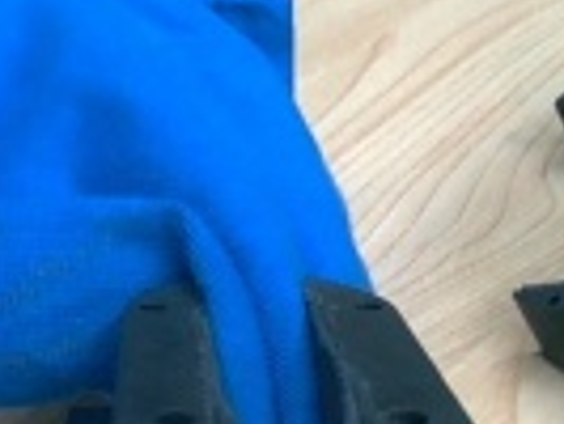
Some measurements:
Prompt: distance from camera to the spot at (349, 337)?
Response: About 0.093m.

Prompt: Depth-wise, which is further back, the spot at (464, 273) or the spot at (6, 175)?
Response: The spot at (464, 273).

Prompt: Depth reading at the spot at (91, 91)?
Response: About 0.124m.

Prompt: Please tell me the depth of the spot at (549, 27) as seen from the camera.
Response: About 0.336m.

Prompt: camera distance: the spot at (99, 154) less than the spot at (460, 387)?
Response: Yep.

